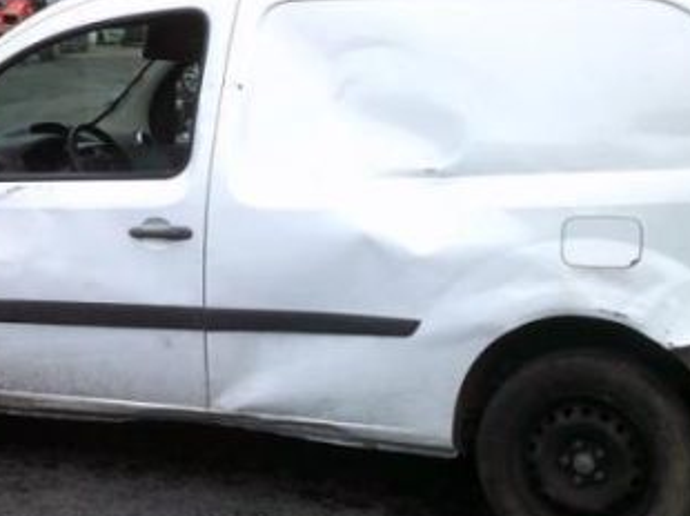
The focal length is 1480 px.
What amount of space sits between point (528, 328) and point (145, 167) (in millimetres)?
1399

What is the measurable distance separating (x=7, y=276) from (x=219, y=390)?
85 cm

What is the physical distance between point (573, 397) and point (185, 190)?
138 centimetres

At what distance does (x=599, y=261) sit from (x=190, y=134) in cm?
141

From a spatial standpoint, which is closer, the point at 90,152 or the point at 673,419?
the point at 673,419

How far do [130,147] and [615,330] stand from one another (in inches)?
74.4

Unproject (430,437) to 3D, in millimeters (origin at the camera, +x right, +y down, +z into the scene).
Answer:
(266, 558, 4614)

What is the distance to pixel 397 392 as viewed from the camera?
460cm

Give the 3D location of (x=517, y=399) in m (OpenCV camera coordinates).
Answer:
(0.52, 0.43, 4.47)

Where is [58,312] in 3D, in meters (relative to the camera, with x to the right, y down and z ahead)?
(-0.96, 0.18, 4.95)

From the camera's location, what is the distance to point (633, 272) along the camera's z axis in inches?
168

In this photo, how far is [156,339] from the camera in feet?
15.8

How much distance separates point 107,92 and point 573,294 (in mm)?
2266

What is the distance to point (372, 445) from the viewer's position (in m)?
4.72

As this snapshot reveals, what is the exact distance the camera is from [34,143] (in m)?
5.33

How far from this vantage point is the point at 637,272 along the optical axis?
14.0 ft

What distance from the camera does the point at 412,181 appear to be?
4.51 m

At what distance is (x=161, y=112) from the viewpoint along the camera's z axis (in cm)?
535

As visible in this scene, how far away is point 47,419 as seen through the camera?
5714 mm
